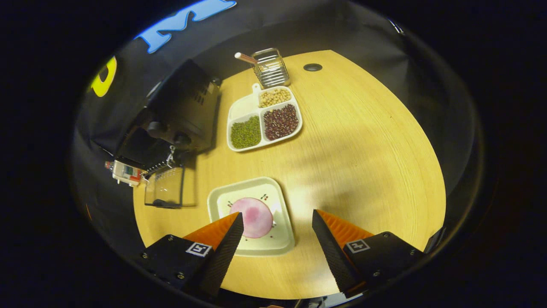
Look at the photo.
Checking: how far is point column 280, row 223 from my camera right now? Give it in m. ~0.186 meters
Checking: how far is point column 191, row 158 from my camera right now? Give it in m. ~0.310 meters
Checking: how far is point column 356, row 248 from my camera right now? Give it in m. ~0.056 meters
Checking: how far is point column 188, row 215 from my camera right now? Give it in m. ~0.252 meters
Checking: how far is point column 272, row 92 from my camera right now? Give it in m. ~0.272 meters
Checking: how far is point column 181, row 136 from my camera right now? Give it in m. ~0.213 meters
